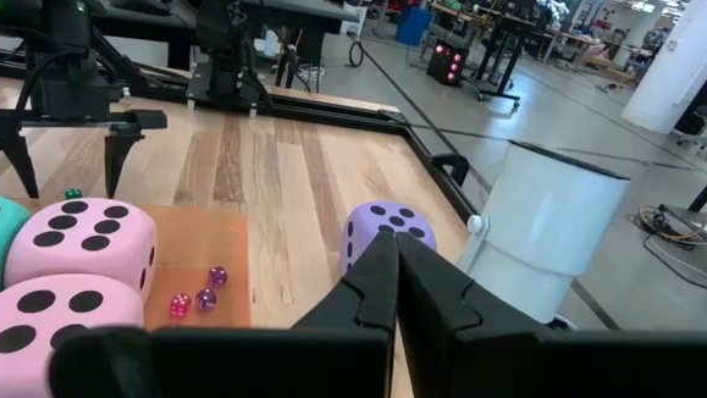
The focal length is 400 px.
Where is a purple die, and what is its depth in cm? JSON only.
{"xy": [376, 216], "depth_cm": 40.3}
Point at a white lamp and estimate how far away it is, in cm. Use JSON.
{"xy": [556, 195], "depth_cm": 33.2}
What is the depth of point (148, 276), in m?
0.321
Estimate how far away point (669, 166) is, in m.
4.208
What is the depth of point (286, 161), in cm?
62.1
